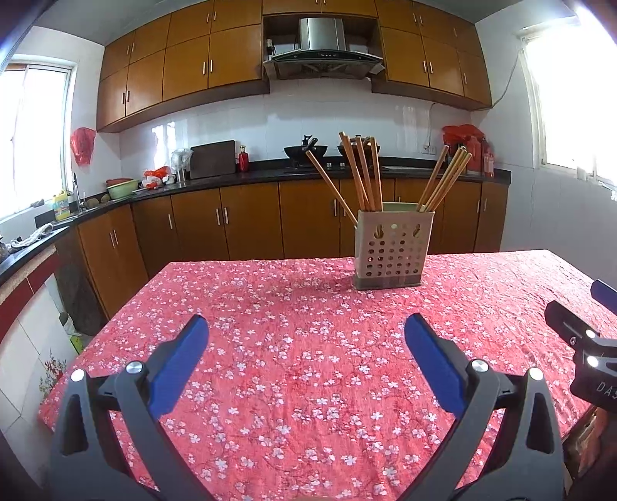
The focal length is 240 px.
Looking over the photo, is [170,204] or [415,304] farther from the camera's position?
[170,204]

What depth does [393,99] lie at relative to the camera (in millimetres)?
1689

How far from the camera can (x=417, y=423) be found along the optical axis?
0.17 meters

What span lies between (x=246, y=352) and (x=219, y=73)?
70.73 inches

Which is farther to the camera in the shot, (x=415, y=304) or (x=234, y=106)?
(x=234, y=106)

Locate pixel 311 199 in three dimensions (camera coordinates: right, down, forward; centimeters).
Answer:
(2.0, -32.4, 144.6)

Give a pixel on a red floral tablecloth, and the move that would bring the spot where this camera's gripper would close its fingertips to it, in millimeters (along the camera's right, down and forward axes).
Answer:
(308, 347), offset (1, 87, 155)

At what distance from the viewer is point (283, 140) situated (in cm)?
180.5

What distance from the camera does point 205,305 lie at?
0.37m

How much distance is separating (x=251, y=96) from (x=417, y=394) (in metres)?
2.15

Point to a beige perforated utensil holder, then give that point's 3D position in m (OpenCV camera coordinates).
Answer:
[391, 250], at (0.140, -0.002, 0.381)

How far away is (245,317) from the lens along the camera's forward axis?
1.131ft

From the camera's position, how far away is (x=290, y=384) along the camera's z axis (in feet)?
0.76

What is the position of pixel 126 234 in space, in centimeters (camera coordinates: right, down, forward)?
(-129.1, -12.3, 132.9)

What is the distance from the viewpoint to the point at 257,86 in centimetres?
143.9

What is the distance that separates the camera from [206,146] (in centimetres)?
172.9

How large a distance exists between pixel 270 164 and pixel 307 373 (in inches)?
72.98

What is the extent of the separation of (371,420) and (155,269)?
6.129ft
